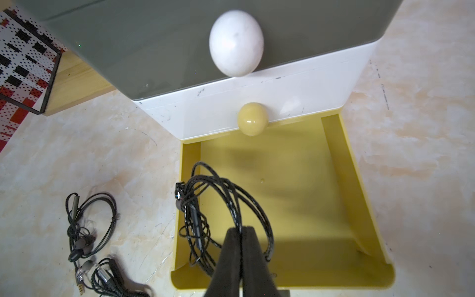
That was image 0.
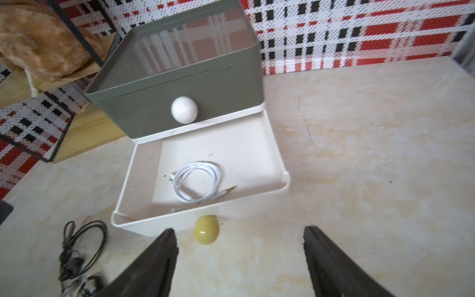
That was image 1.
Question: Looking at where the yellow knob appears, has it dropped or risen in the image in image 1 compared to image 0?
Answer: dropped

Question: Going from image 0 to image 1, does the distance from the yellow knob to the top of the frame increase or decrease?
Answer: increase

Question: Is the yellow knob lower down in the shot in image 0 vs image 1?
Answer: no

